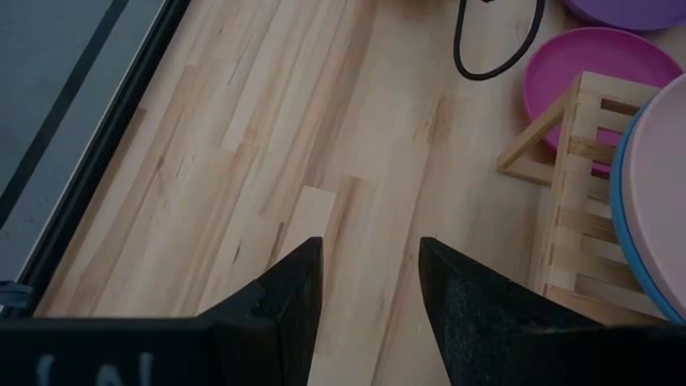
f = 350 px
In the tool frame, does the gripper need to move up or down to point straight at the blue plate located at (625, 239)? down
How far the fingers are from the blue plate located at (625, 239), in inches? 6.7 inches
